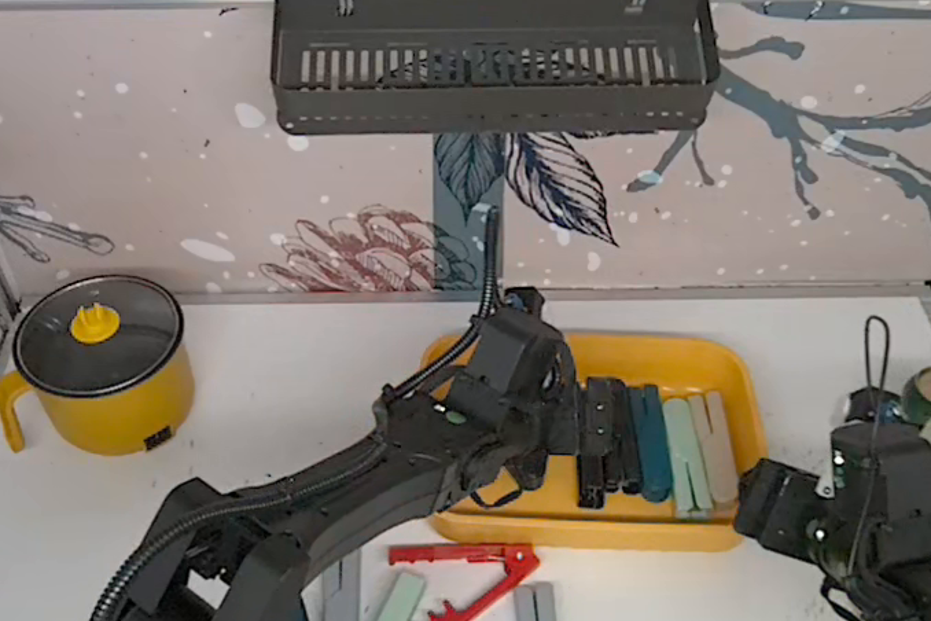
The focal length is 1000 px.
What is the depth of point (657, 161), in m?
1.14
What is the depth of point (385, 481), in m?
0.66
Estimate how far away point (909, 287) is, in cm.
127.8
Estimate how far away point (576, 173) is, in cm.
116.3
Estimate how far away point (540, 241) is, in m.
1.23
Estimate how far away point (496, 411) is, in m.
0.76
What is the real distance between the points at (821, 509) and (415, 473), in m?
0.33
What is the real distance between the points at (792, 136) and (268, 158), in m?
0.59
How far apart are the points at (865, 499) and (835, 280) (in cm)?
68.0
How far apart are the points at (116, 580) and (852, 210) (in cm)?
101.4
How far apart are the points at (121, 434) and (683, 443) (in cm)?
60.2
